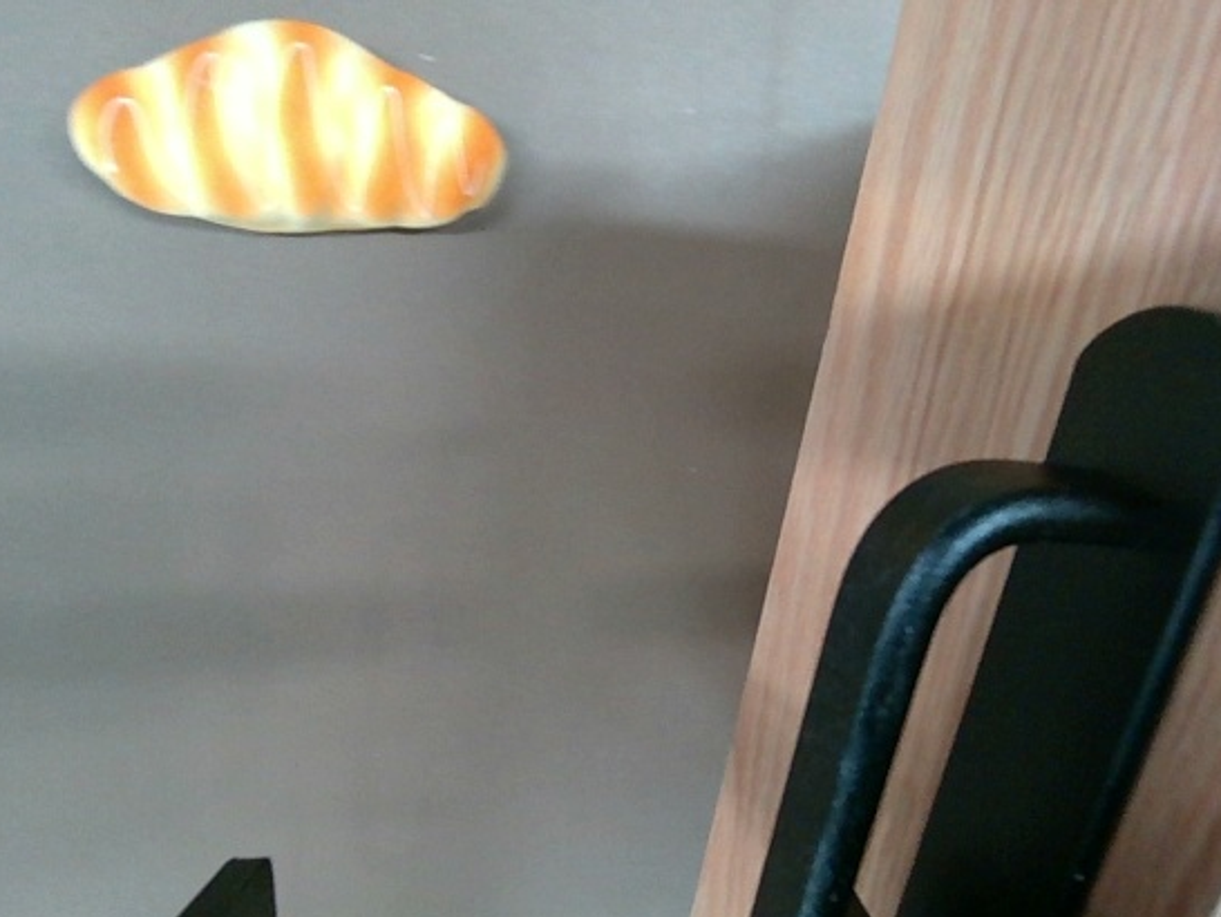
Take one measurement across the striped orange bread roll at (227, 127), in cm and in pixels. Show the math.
True span ≈ 13.3 cm
Edges: (68, 127), (493, 127)
Apparent span = 493 − 68 = 425 px
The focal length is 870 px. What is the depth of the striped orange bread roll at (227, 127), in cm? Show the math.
Distance from the camera = focal length × true span ÷ apparent span = 870 × 13.3 ÷ 425 = 27.2 cm
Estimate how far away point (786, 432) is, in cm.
37.4
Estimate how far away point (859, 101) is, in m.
0.332
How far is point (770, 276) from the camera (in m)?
0.349
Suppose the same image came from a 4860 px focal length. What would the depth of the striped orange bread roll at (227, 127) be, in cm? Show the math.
Distance from the camera = focal length × true span ÷ apparent span = 4860 × 13.3 ÷ 425 = 152.1 cm
